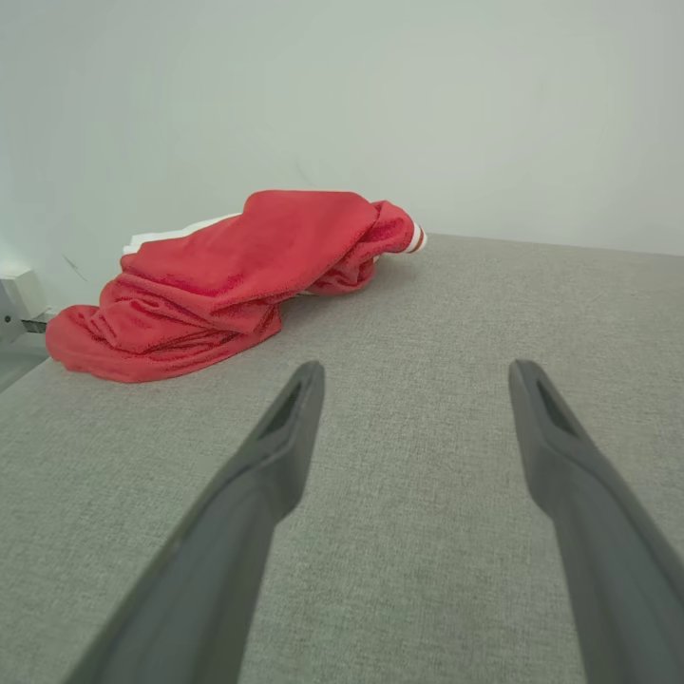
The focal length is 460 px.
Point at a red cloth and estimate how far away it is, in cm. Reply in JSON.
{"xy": [184, 312], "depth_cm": 28.1}
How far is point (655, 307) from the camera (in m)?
0.343
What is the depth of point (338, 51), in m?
0.570
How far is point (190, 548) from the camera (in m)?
0.063
